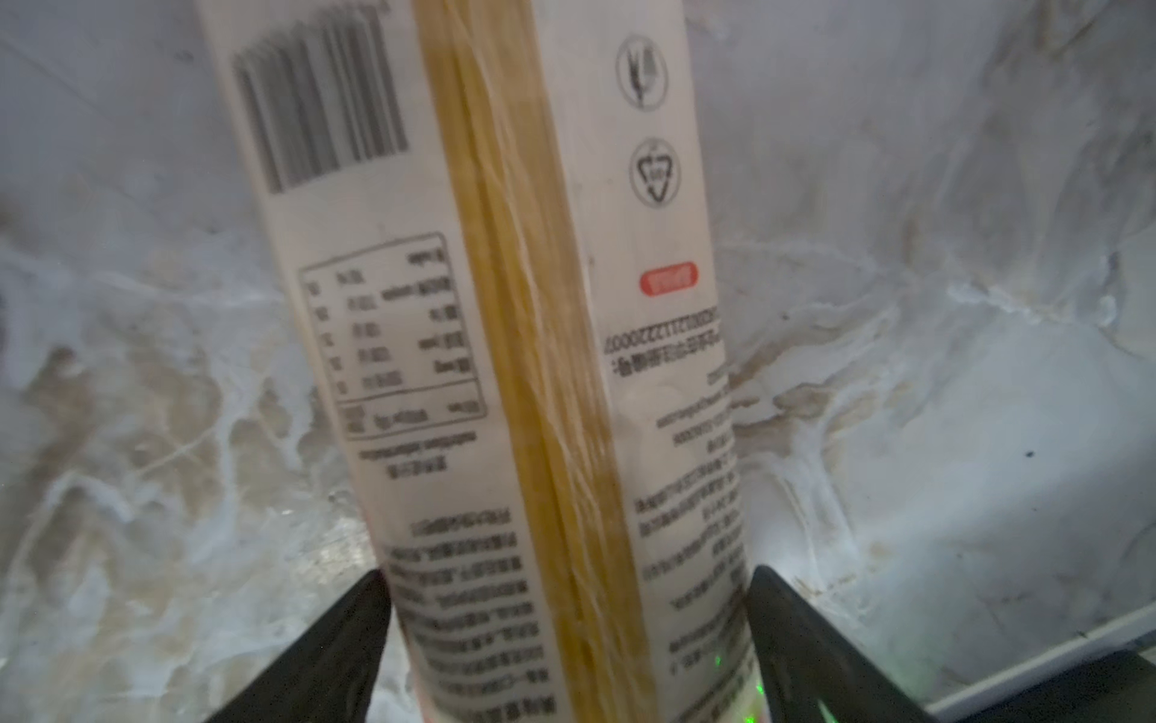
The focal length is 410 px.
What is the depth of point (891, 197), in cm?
10.4
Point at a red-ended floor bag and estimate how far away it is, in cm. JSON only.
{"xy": [500, 313], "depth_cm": 6.8}
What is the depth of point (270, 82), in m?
0.064
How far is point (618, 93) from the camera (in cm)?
6.9
